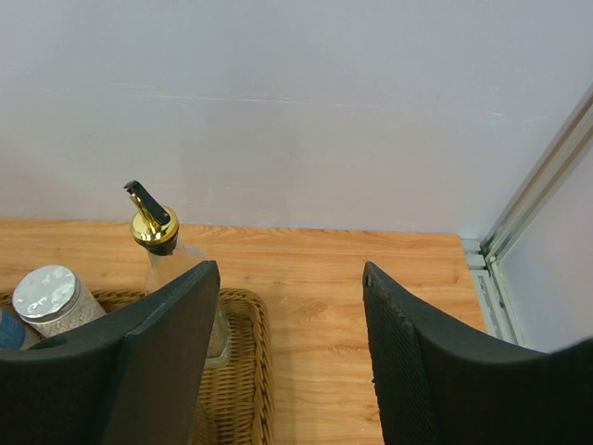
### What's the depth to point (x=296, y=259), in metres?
Close to 0.610 m.

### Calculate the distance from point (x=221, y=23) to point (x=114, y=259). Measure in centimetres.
roughly 37.8 cm

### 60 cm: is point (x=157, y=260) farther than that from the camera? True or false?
false

